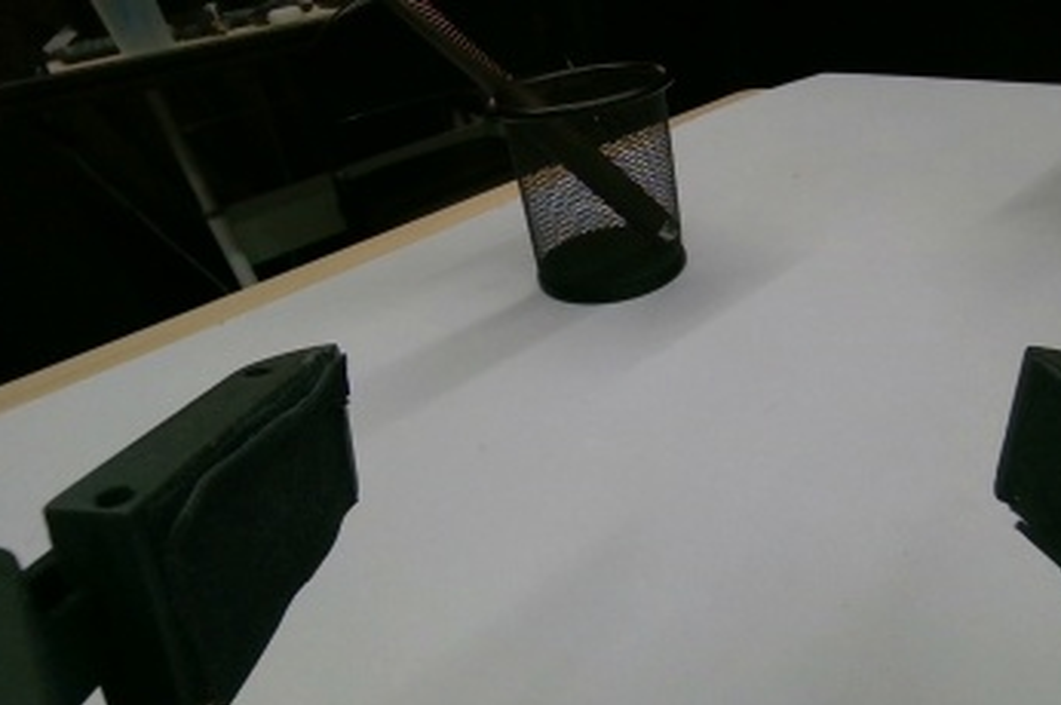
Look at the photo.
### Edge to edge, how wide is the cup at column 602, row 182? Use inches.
Roughly 3 in.

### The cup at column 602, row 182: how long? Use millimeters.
Roughly 124 mm.

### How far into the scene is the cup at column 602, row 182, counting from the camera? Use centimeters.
Roughly 31 cm.

